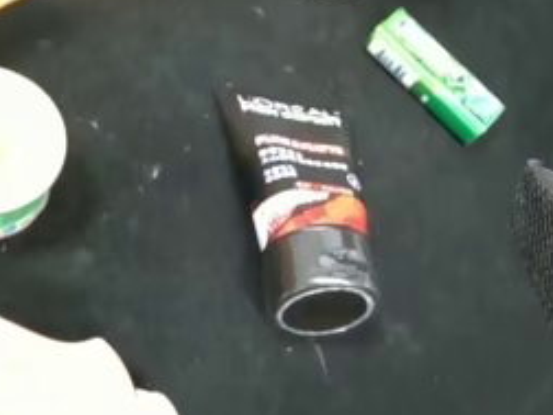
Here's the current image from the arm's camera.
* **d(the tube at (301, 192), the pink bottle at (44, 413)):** 14.0 cm
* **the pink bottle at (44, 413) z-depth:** 24.0 cm
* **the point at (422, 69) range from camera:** 39.9 cm
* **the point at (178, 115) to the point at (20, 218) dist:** 10.3 cm
